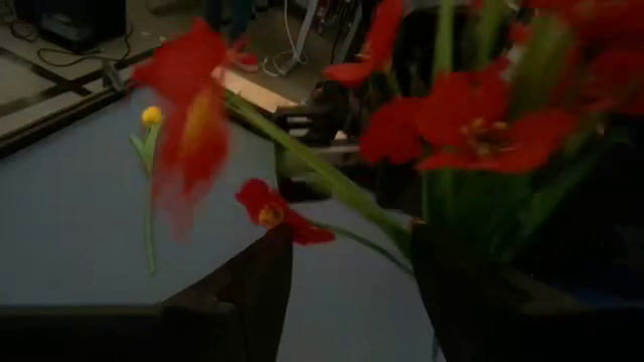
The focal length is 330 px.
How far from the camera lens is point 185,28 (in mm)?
2777

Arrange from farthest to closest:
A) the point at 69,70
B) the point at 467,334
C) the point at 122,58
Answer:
the point at 122,58
the point at 69,70
the point at 467,334

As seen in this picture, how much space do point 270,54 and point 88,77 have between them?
147.6 cm

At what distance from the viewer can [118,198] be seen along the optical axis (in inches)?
18.05

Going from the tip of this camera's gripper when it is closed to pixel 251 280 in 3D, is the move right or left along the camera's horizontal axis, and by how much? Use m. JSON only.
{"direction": "left", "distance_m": 0.025}

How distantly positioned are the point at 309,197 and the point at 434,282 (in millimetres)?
126

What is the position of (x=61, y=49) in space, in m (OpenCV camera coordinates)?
(-1.616, -0.830, 1.985)

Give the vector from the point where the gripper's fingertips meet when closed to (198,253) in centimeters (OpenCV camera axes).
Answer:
(-18.2, 7.6, 33.6)

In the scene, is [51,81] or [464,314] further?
[51,81]

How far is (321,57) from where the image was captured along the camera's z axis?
10.804 feet

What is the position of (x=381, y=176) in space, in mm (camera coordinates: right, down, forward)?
(30, -4, 171)

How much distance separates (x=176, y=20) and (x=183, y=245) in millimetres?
3014

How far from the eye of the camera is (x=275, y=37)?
3.242 metres

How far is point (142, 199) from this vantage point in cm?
47.3

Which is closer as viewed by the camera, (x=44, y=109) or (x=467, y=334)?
(x=467, y=334)

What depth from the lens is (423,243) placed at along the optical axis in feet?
0.311

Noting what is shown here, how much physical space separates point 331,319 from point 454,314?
15.81 inches

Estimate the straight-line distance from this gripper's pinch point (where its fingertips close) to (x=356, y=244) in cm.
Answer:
46.2

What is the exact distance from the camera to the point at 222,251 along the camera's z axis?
1.512ft

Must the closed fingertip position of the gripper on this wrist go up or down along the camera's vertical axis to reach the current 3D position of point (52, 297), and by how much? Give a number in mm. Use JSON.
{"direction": "down", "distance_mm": 103}

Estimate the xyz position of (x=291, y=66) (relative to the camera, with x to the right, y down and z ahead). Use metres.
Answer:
(-0.294, -1.045, 2.891)

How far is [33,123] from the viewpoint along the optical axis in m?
0.475

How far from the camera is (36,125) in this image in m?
0.477

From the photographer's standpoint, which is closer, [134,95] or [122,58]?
[134,95]

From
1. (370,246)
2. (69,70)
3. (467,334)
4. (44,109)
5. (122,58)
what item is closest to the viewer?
(467,334)

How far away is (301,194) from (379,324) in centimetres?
34.3

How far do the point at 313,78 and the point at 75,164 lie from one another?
8.539 ft
